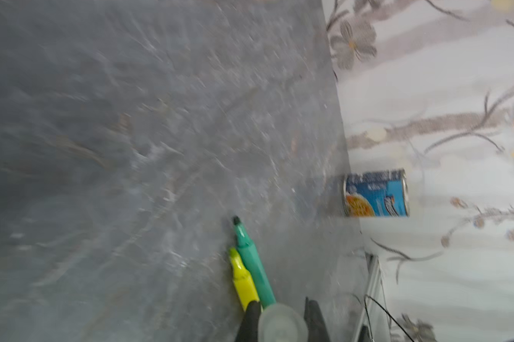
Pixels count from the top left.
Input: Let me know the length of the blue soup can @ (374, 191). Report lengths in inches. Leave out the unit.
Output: 4.3
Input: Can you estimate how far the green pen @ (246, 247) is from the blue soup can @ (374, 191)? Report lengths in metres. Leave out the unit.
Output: 0.316
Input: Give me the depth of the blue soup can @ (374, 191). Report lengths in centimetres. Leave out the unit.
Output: 46.7
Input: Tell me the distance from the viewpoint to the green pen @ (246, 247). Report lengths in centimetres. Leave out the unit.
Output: 22.0
